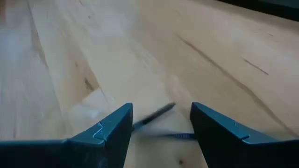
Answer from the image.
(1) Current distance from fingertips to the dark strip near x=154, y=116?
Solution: 1.0 centimetres
